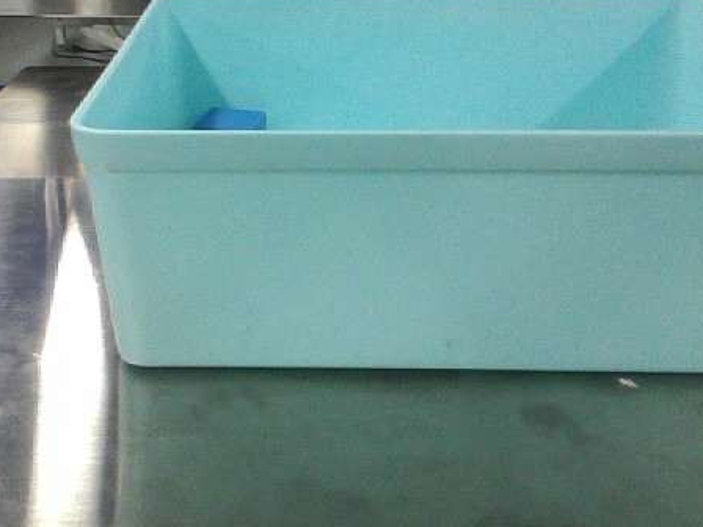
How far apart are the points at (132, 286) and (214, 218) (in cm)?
4.1
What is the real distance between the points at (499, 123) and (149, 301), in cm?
29.3
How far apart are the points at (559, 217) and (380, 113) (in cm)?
23.0
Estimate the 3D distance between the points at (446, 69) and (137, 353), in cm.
27.8
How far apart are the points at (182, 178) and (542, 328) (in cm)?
14.2
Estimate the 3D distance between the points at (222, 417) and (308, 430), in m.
0.03
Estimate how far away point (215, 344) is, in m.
0.29
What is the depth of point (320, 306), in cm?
28.0
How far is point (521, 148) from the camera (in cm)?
24.9
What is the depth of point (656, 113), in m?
0.48
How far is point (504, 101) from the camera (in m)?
0.48
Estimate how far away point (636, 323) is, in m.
0.28
